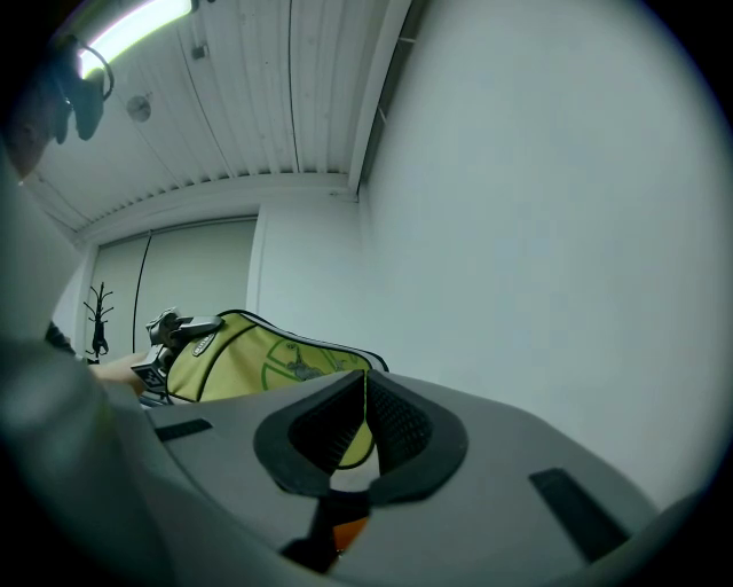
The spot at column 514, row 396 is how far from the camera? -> 11.5 in from the camera.
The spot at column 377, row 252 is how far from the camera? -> 48.5 in from the camera.
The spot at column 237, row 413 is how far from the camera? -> 2.3 in from the camera.
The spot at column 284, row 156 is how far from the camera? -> 48.2 in from the camera.
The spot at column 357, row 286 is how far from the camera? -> 53.9 in from the camera.
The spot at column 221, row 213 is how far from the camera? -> 53.7 in from the camera.
